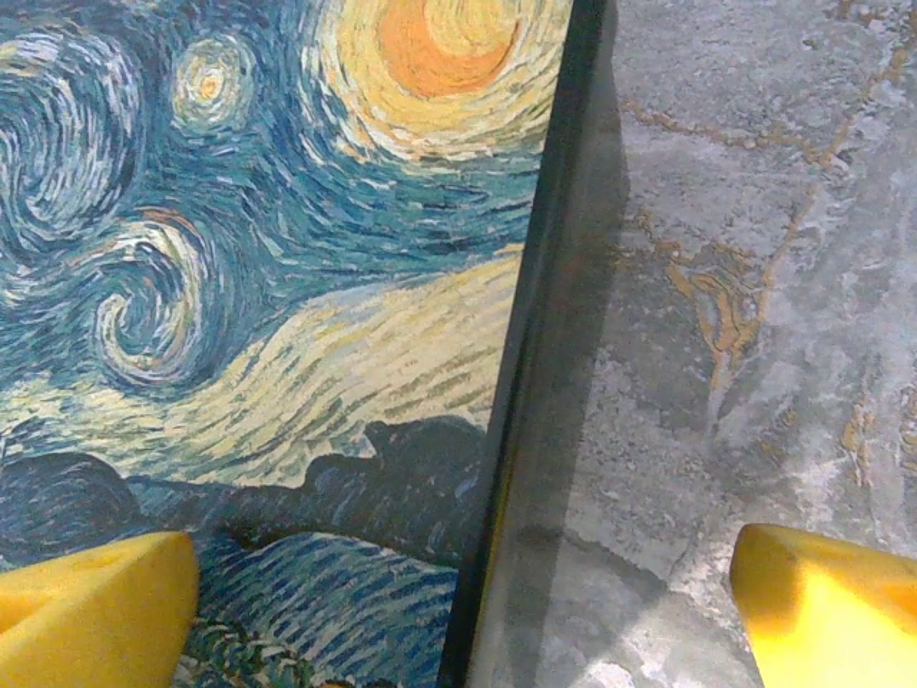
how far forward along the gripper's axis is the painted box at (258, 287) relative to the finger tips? Looks like 2.4cm.
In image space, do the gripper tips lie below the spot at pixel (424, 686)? No.
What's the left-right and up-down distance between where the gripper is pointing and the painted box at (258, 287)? Slide 3.7cm left and 3.9cm up.
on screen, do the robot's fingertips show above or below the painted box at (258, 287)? In the camera image, the robot's fingertips are below the painted box at (258, 287).
